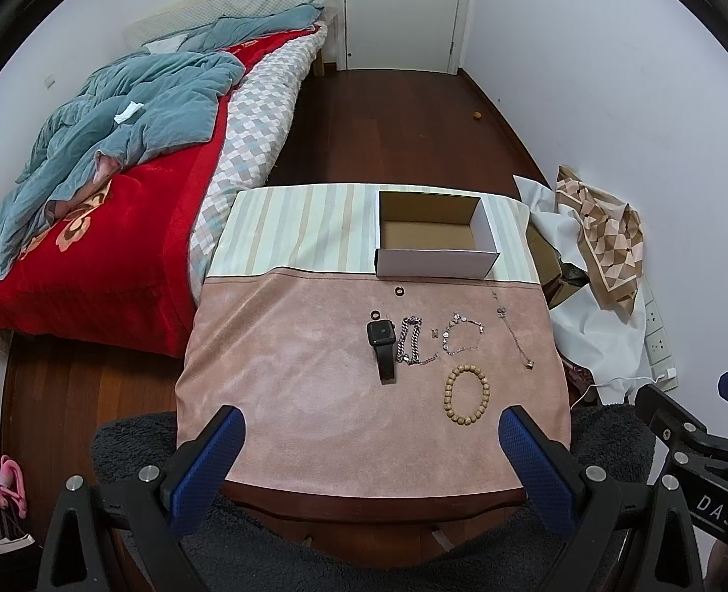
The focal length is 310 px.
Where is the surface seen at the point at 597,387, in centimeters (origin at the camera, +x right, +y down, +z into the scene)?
(64.0, 23.7, 64.1)

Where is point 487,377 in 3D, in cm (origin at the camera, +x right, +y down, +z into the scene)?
(17.5, 11.4, 40.2)

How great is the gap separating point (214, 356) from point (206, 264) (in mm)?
174

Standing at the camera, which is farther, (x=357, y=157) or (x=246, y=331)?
(x=357, y=157)

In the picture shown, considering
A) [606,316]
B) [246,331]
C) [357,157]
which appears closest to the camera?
[246,331]

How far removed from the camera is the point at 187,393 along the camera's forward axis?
0.38 metres

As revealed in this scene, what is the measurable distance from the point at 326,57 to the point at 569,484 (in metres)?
2.59

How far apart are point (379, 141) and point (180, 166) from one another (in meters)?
1.06

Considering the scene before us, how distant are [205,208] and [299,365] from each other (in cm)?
35.0

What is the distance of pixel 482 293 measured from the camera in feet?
1.54

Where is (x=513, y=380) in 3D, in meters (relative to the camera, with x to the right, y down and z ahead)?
(0.216, 0.120, 0.399)

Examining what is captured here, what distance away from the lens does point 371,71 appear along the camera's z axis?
191.1 centimetres

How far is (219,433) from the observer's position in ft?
0.29

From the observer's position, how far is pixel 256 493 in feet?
1.06

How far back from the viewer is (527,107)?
1.19 metres

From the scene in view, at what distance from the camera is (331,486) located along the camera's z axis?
1.091ft

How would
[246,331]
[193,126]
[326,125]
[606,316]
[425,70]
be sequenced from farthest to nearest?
[425,70] > [326,125] > [606,316] > [193,126] > [246,331]

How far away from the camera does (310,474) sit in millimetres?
340

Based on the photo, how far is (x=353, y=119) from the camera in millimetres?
1498

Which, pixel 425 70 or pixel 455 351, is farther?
pixel 425 70

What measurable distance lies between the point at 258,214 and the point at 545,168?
1.28 metres

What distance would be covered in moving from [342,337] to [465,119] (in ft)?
5.54

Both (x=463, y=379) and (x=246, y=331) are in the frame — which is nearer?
(x=463, y=379)
